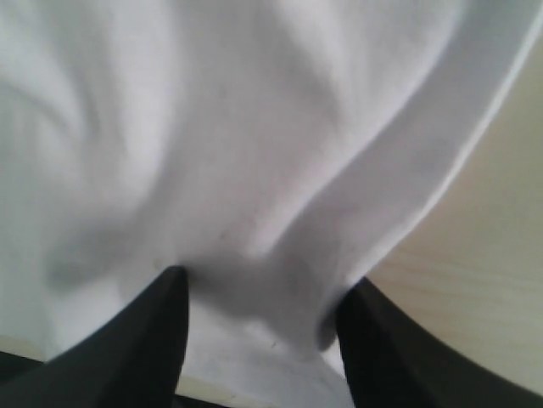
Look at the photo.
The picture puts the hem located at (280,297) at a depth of 13 centimetres.
